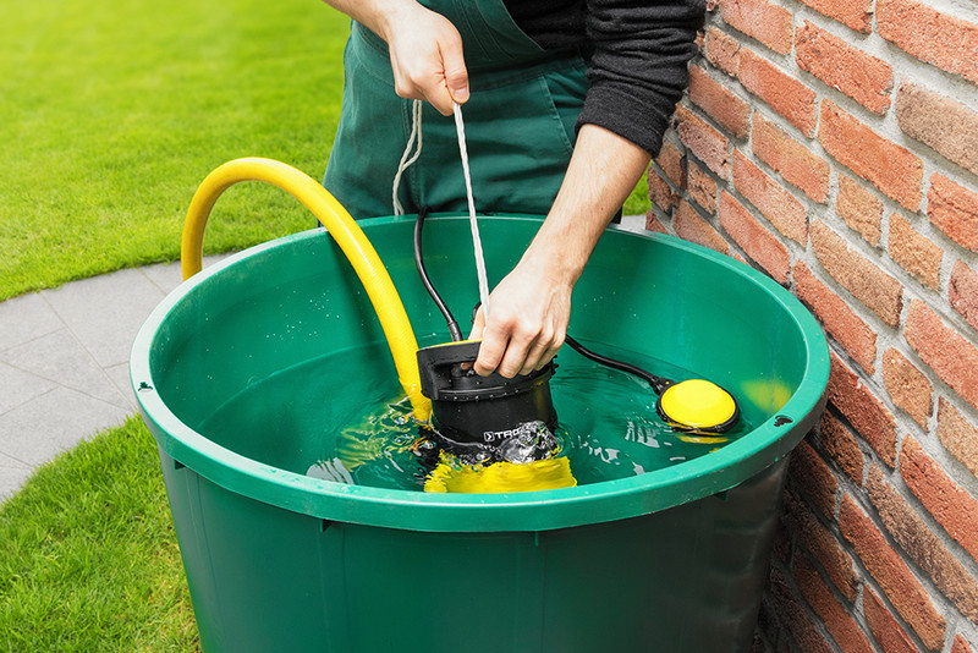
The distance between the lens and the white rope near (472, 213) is 184.2 centimeters.
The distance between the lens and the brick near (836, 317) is 179.9 centimeters.
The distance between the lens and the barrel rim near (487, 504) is 144.2 centimeters.
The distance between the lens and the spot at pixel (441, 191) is 216.0 centimeters.
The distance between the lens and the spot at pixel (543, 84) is 205.5 centimeters.
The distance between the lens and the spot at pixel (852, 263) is 174.7 centimeters.
